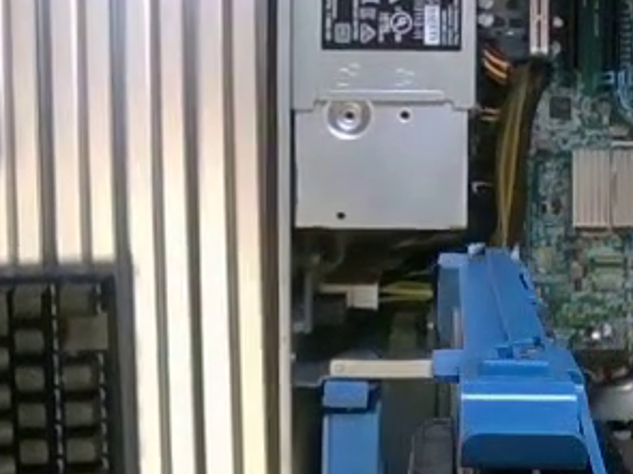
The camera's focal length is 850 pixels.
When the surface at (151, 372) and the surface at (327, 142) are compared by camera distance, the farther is the surface at (151, 372).
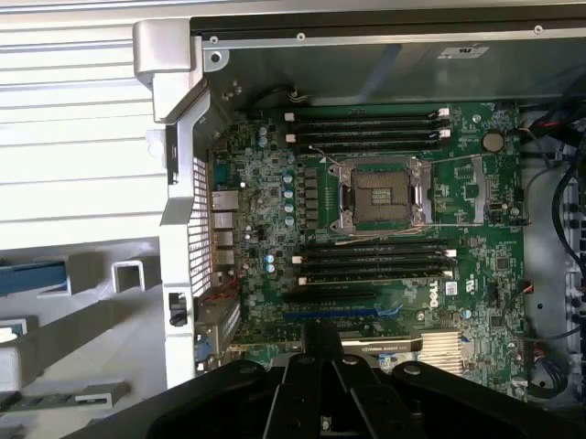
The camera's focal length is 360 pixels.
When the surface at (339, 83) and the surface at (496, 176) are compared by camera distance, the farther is the surface at (496, 176).
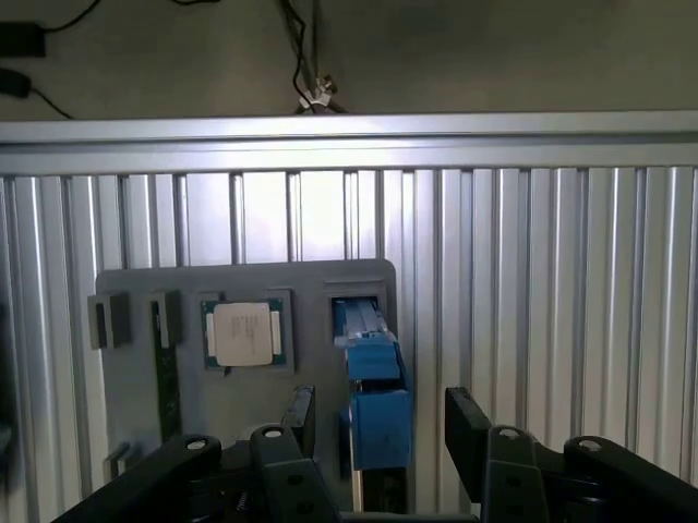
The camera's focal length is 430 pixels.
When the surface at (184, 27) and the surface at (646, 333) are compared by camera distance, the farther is the surface at (184, 27).
